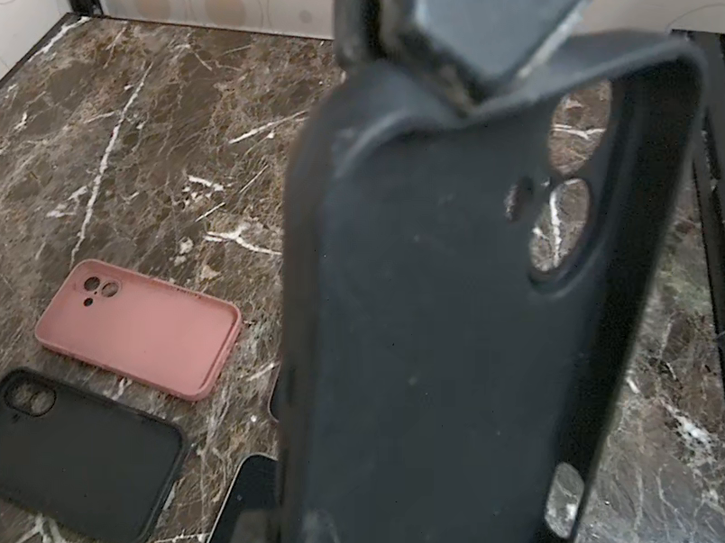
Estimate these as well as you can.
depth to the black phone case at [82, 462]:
39 cm
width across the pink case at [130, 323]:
7 cm
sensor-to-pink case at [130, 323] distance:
46 cm
